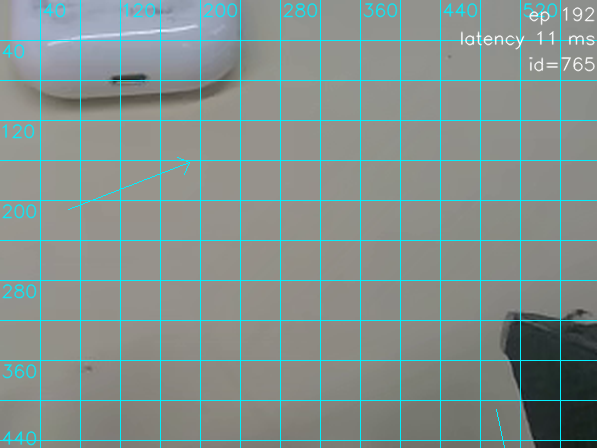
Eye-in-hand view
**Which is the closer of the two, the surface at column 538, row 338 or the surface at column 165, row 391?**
The surface at column 538, row 338

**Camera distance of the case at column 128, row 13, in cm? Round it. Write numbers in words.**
Sixteen centimetres

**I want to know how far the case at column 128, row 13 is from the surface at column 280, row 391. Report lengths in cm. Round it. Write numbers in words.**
Nine centimetres

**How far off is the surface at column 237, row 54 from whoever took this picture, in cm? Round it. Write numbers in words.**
Seventeen centimetres

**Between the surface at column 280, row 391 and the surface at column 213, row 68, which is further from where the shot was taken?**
The surface at column 213, row 68

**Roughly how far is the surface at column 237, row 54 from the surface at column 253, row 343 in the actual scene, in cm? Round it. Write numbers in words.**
Seven centimetres

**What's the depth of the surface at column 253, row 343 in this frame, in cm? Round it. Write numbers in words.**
Fourteen centimetres

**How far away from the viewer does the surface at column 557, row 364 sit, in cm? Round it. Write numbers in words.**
Nine centimetres

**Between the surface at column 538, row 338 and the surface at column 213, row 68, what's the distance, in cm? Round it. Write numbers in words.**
Nine centimetres

